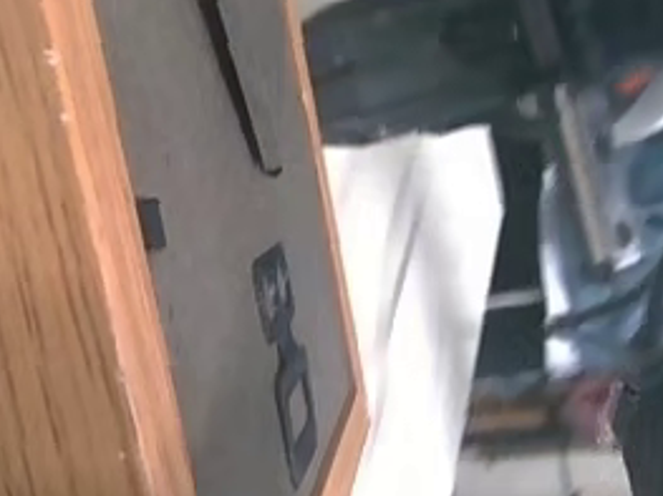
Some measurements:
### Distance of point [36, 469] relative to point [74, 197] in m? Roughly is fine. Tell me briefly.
0.02 m or so.

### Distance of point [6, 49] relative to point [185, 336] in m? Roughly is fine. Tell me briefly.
0.03 m or so.

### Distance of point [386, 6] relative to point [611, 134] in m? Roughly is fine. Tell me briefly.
0.06 m or so.

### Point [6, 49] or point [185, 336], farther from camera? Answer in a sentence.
Point [185, 336] is further away.

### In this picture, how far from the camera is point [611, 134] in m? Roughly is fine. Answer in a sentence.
Its depth is about 0.23 m.

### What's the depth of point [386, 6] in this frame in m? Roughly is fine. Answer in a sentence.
It's roughly 0.24 m from the lens.

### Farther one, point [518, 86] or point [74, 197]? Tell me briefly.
Looks like point [518, 86].

